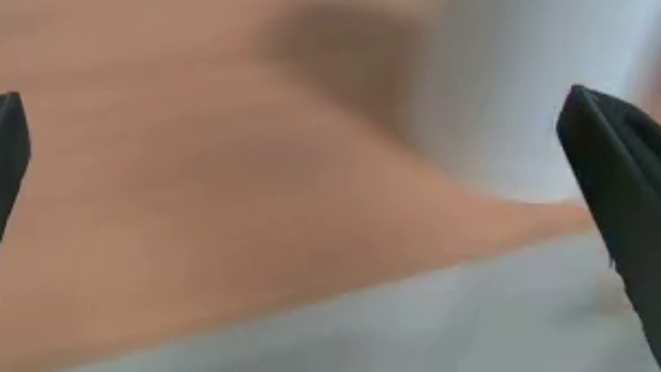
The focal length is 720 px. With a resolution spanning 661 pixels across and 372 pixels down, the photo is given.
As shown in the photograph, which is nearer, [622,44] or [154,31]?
[622,44]

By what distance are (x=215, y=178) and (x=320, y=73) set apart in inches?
6.57

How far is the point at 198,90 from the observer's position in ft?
1.89

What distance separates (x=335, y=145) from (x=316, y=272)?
0.423 ft

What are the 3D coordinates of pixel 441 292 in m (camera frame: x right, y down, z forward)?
(0.072, 0.070, 0.492)

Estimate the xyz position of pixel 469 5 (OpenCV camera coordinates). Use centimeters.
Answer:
(8.5, -11.4, 45.1)

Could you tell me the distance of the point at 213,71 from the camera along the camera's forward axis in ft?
1.96

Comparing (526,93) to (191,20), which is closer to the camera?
(526,93)

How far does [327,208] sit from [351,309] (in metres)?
0.07

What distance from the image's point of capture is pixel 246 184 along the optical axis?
503mm

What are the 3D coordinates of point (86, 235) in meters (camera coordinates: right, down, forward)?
(-0.158, 0.031, 0.446)

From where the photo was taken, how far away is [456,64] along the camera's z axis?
47.8 cm

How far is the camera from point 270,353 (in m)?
0.46

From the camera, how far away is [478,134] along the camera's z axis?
49.5 centimetres

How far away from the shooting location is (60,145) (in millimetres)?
504

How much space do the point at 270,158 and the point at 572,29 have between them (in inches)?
8.75

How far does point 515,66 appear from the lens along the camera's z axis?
1.488 ft

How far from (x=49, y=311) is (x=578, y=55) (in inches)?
13.64

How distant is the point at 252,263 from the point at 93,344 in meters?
0.11

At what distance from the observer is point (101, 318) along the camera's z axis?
0.40 metres

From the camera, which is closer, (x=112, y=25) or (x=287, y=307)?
(x=287, y=307)
